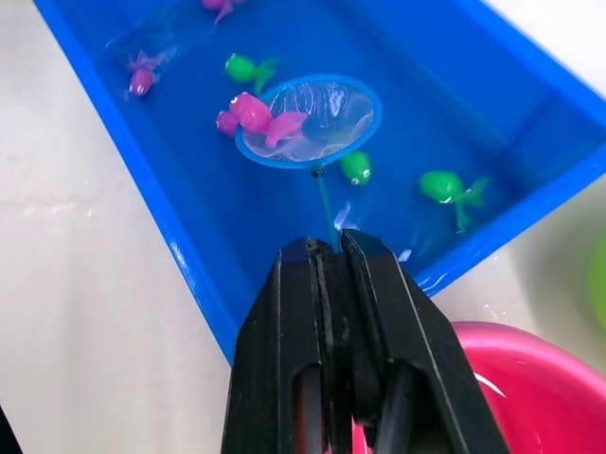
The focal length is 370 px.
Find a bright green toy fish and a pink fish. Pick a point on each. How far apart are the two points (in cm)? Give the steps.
Bright green toy fish: at (442, 186), depth ≈ 19.8 cm
Pink fish: at (287, 125), depth ≈ 19.4 cm
Offset in the image plane ≈ 8.9 cm
Depth offset = 19.8 - 19.4 = 0.4 cm
Distance = √(offset in the image plane² + depth offset²) = √(8.9² + 0.4²) = 8.9 cm
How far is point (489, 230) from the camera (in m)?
0.146
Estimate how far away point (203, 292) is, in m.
0.148
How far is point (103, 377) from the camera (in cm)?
23.3
